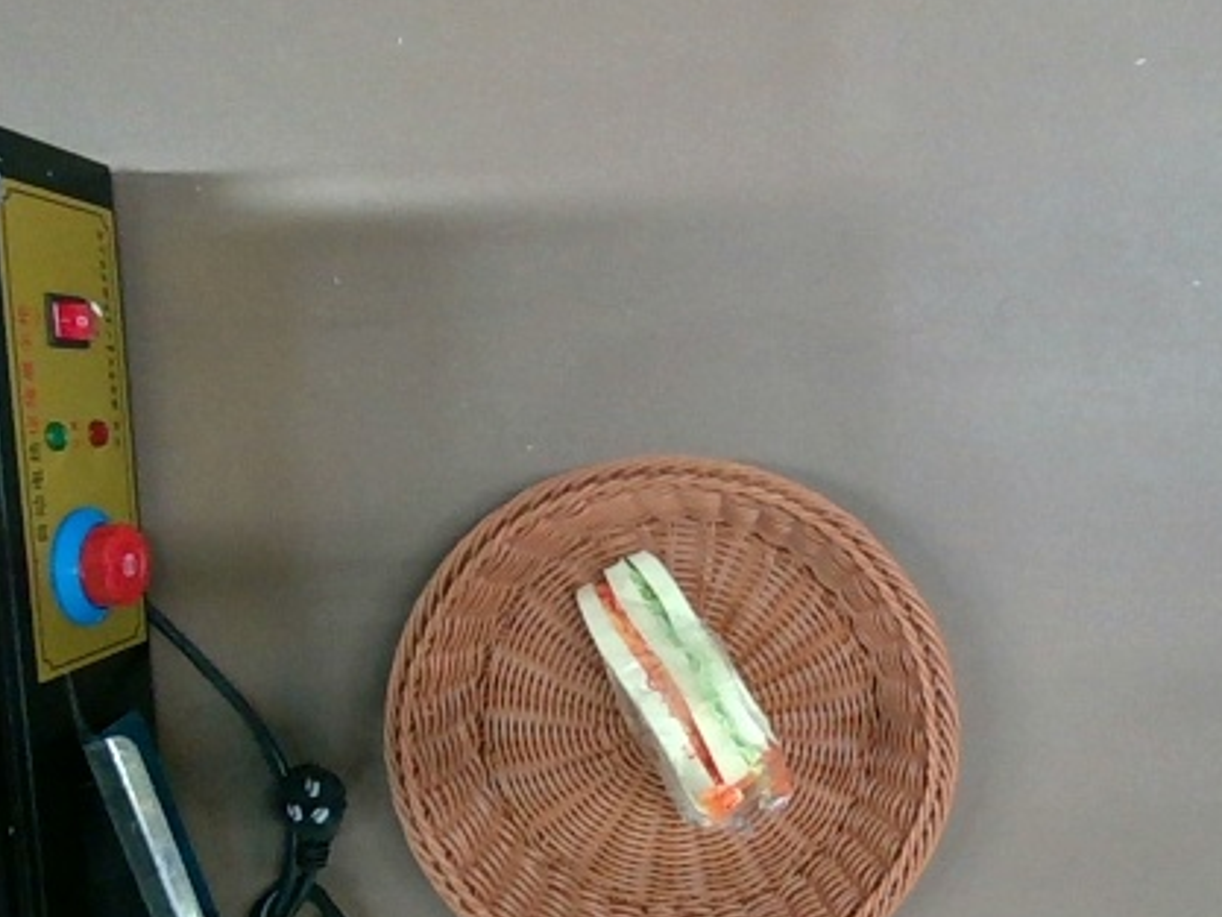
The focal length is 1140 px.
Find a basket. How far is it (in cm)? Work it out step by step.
Pixel: (502, 771)
Opposite edges: (385, 733), (959, 733)
Apparent span = 959 − 385 = 574 px
Actual span ≈ 29.4 cm
Depth = focal length × actual span / apparent span = 1140 × 29.4 / 574 = 58.4 cm
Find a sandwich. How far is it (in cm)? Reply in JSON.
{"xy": [678, 689], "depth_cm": 52.4}
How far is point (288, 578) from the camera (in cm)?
62.6
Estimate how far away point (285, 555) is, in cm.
62.4
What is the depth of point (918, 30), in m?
0.60
